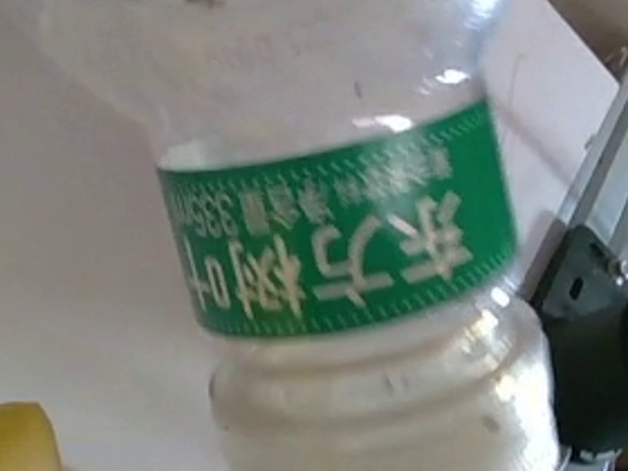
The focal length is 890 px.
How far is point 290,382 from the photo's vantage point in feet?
0.283

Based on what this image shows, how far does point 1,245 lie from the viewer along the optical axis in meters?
0.313

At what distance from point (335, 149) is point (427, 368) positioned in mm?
23

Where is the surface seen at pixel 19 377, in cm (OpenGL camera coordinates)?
(-9.7, -4.6, -30.3)

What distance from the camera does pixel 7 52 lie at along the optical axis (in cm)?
33.8

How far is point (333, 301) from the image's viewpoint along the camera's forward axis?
83mm

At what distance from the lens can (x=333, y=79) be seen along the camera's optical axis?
7.7cm

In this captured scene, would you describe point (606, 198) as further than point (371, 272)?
Yes

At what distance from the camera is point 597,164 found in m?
0.545

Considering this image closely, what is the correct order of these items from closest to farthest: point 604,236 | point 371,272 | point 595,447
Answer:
1. point 371,272
2. point 595,447
3. point 604,236

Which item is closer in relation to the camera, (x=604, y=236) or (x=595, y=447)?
(x=595, y=447)

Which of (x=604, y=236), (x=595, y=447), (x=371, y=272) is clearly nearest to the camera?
(x=371, y=272)

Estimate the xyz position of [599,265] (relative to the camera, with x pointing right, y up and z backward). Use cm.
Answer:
(16.1, -1.7, -49.5)

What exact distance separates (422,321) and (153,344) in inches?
10.26

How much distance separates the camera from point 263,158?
7.9cm

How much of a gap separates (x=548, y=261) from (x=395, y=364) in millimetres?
416

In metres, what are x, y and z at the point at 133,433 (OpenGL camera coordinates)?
(-0.062, -0.068, -0.319)

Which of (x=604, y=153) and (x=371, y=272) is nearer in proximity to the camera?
(x=371, y=272)

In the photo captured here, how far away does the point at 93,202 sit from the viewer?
1.110 feet

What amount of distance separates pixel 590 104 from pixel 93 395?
387 mm

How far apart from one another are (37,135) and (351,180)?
27.9 centimetres

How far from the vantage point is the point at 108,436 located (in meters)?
0.313

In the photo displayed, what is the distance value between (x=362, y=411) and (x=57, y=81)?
29.2cm
